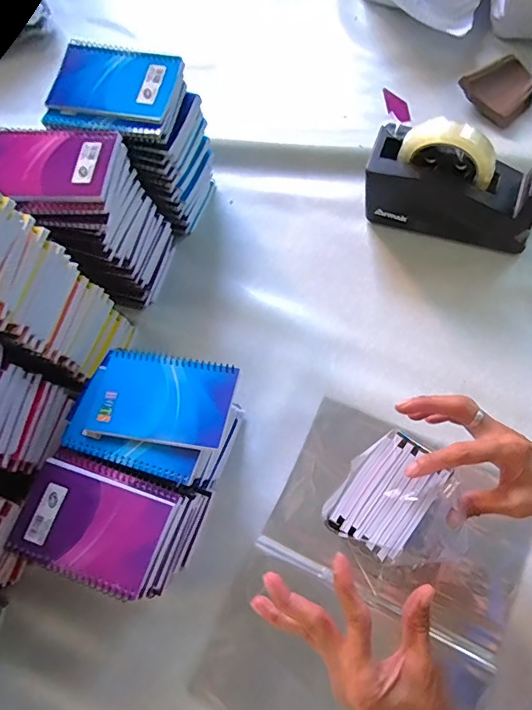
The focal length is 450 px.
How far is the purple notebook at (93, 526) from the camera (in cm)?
40.0
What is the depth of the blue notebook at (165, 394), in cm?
43.1
